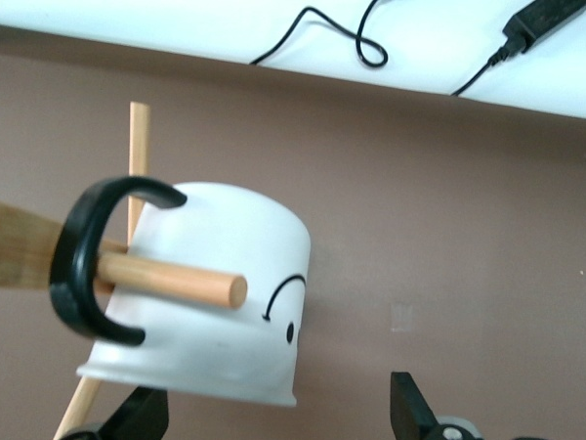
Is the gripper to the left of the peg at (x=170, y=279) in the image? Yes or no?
no

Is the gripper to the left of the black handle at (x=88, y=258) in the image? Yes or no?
no

